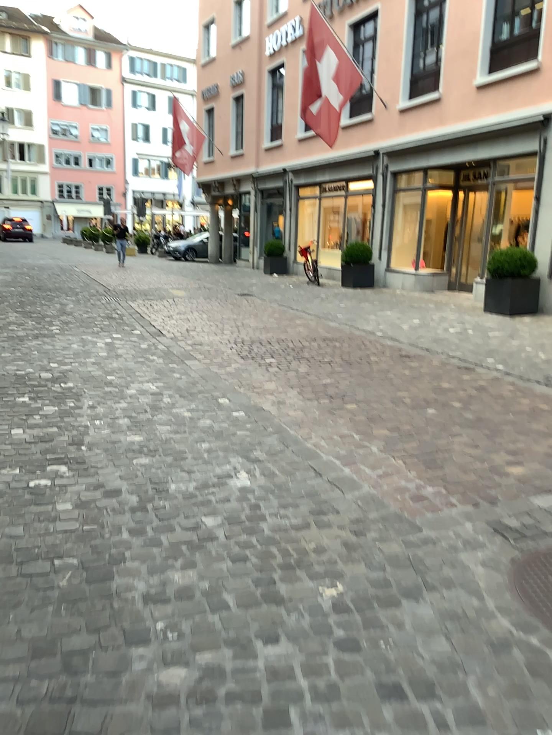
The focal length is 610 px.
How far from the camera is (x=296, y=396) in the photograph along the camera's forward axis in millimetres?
4934

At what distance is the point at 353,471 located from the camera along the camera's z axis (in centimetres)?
345

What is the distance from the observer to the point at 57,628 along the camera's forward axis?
196 cm

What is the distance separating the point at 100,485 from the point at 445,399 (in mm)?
2830

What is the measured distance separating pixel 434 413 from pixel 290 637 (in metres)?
2.78

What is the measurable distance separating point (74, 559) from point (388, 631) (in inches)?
47.7

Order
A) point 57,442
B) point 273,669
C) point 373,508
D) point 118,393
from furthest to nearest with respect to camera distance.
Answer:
point 118,393
point 57,442
point 373,508
point 273,669

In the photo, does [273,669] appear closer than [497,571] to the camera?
Yes

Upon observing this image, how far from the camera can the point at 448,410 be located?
4527 mm

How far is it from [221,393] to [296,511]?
215 cm

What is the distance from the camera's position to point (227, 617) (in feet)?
6.75

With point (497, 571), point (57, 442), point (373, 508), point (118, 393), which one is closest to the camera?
point (497, 571)

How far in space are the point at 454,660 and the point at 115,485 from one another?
1863 mm

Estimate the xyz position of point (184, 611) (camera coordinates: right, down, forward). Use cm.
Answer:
(-31, 86, 208)

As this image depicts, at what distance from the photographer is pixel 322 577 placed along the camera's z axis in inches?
91.9

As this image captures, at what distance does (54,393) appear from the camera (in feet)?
15.5

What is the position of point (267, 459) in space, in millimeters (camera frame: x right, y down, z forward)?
(-45, 594, 3619)

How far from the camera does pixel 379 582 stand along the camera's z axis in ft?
7.58

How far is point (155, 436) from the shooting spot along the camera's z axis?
3916 millimetres

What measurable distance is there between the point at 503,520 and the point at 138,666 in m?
1.81

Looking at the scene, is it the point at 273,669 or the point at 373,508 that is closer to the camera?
the point at 273,669

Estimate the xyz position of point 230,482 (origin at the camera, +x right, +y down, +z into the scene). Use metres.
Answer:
(-0.24, 0.66, 3.25)

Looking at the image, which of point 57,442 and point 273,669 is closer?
point 273,669
